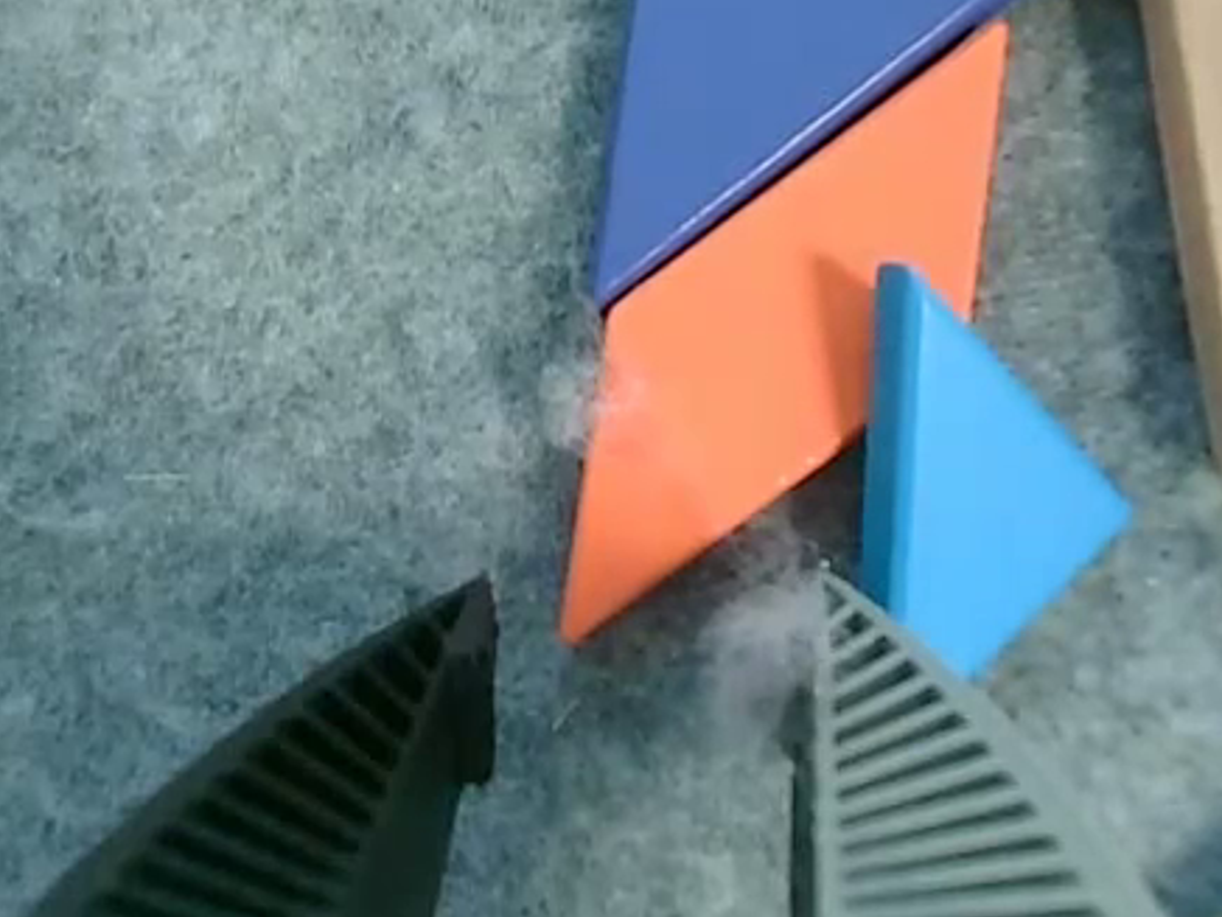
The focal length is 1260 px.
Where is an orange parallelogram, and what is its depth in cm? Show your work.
Location: (735, 354)
Endpoints: (710, 235), (857, 430)
Size in the image = sqrt((857 - 710)^2 + (430 - 235)^2) = 244 px
Actual size: about 2.4 cm
Depth = focal length * actual size / size in the image = 1260 * 2.4 / 244 = 12.4 cm
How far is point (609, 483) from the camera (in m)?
0.127
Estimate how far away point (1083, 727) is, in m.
0.125
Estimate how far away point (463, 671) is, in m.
0.113
